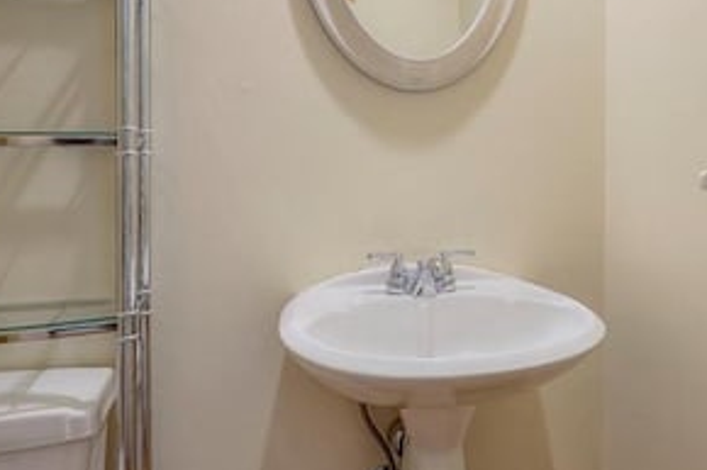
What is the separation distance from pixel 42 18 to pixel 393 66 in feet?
2.06

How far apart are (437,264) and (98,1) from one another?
79 cm

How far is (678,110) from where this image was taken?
3.63 ft

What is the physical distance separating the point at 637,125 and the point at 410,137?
47 cm

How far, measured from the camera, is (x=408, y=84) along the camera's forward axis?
1.27 m

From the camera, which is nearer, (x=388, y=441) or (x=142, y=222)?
(x=142, y=222)

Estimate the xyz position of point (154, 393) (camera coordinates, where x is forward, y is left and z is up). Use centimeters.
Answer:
(127, 35, -27)

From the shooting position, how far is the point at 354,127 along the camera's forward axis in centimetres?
127

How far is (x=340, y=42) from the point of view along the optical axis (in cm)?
123

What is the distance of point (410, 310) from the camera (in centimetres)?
121

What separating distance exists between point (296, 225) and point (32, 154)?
0.47 m

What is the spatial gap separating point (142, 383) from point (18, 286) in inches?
10.9

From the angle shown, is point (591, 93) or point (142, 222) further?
point (591, 93)

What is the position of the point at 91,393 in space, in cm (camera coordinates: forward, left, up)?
(114, 41, -24)

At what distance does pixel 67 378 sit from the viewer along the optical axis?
119cm

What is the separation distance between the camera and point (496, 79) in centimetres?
130

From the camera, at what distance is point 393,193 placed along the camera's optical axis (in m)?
1.30

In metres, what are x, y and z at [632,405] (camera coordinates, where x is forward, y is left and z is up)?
(1.32, -0.58, -0.35)

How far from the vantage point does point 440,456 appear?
114 centimetres

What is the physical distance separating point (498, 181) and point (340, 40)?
442mm
